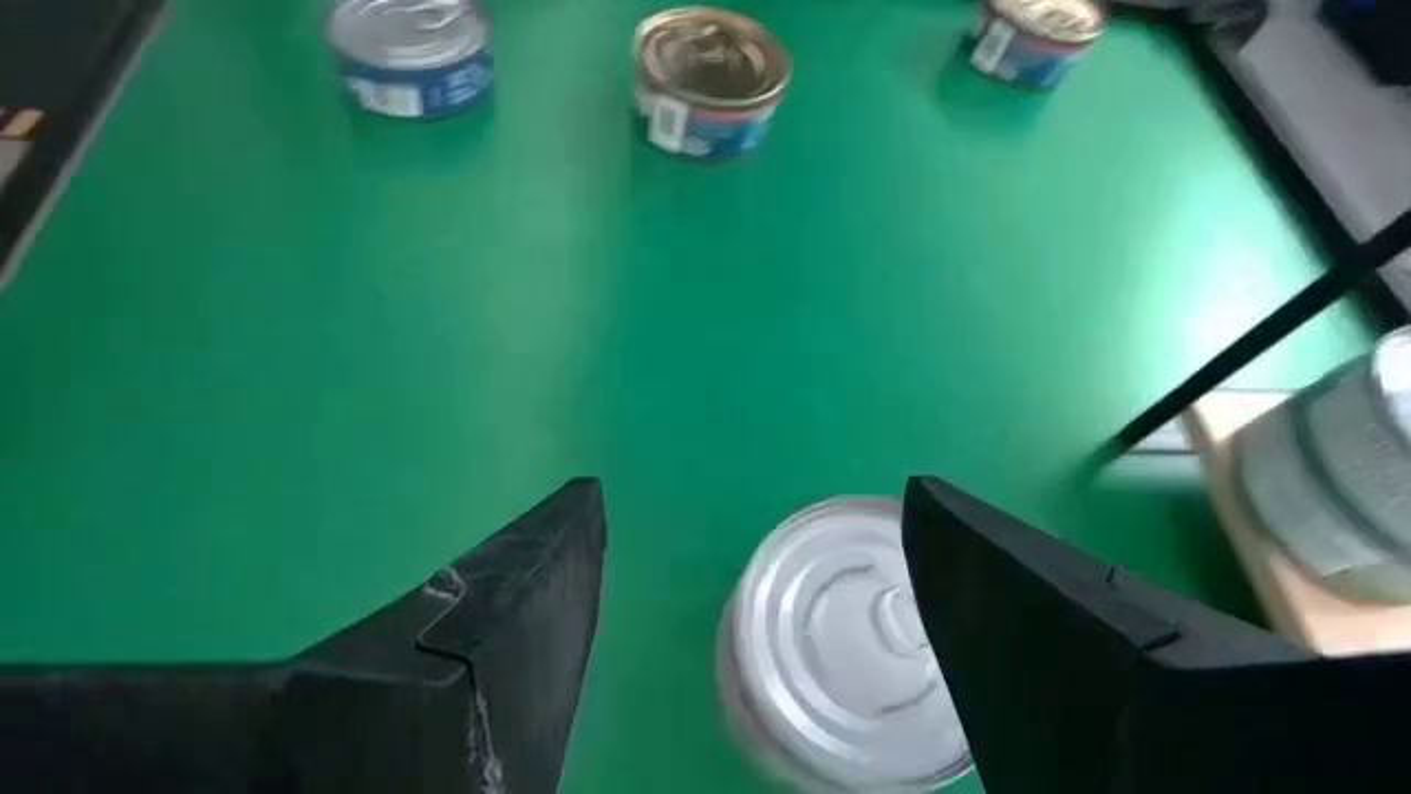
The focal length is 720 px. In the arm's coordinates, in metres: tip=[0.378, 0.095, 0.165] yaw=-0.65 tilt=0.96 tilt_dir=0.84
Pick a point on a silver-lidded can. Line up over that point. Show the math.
Silver-lidded can: pixel (849, 642)
Going straight down, the gripper lands at: (674, 723)
Error right in the picture: about 0.048 m
Error up in the picture: about 0.014 m
Picture right, in the arm's axes = (cos(yaw), sin(yaw)) = (cos(-0.65), sin(-0.65)) = (0.796, -0.605)
Picture up, in the arm's axes = (-sin(yaw), cos(yaw)) = (0.605, 0.796)
Move = error right * picture right + error up * picture up = 0.048 * (0.796, -0.605) + 0.014 * (0.605, 0.796) = (0.047, -0.018) m
Target = tip + move = (0.378, 0.095) + (0.047, -0.018) = (0.425, 0.077) m
Distance to move = sqrt(0.047^2 + (-0.018)^2) = 0.050 m
Lined up before the move (within 0.02 m)? 0.050 >= 0.02, so no
